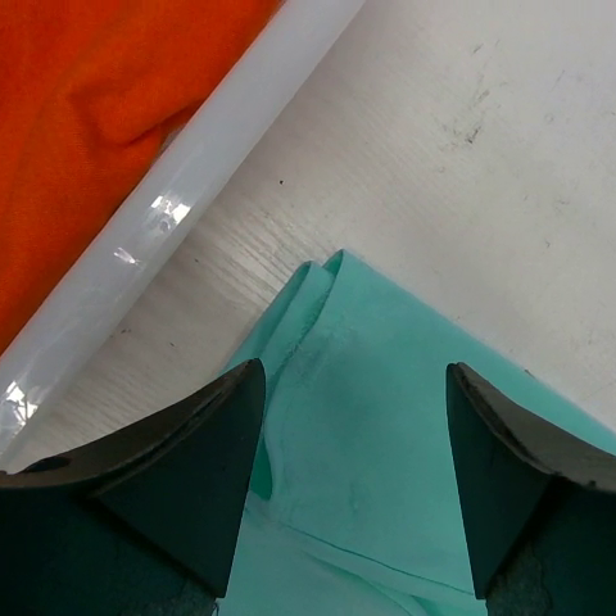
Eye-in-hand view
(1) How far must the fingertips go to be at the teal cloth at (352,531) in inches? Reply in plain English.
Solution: Estimated at 4.4 inches.
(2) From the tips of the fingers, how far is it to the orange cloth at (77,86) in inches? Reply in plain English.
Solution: The fingertips are 4.0 inches from the orange cloth at (77,86).
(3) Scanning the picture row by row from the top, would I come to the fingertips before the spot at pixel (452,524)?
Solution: Yes.
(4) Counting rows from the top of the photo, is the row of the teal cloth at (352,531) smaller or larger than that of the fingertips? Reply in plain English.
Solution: The row number is larger for the teal cloth at (352,531).
